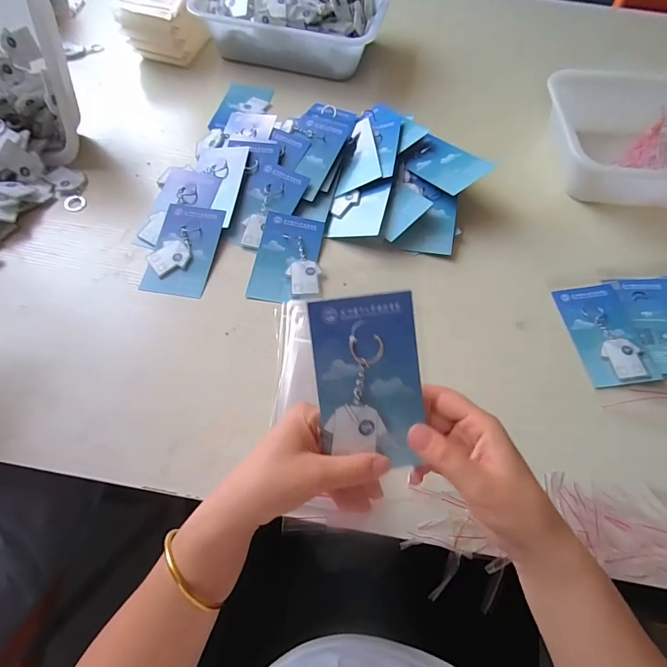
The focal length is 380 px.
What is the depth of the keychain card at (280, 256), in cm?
49.8
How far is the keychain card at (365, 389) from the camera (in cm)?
28.3
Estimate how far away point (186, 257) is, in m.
0.493
